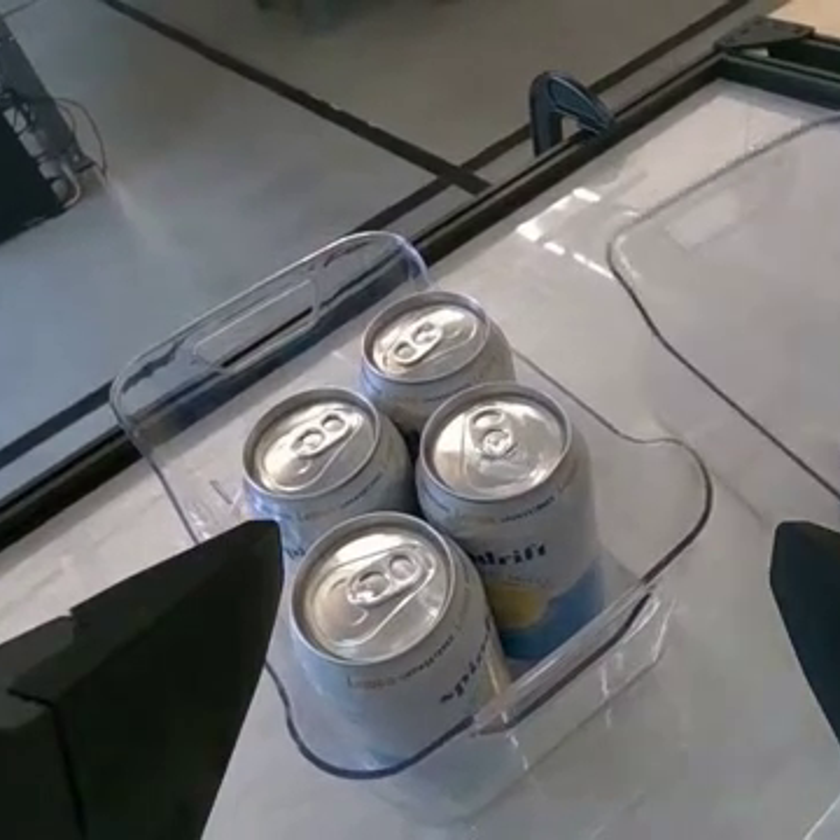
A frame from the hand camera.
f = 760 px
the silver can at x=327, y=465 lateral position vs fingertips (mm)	left 65
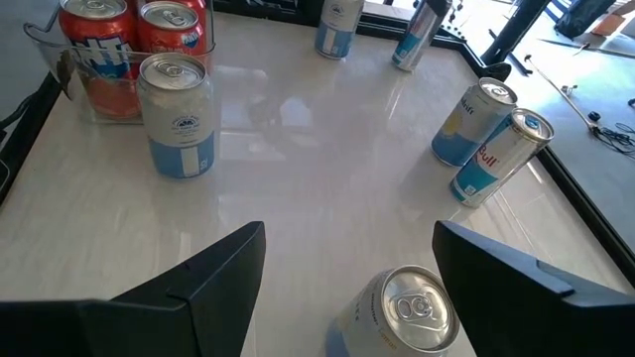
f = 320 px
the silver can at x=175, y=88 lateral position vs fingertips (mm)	left 137
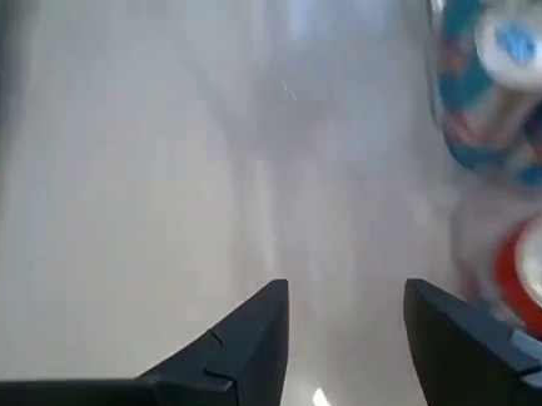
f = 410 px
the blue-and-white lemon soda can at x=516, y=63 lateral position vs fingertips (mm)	right 92
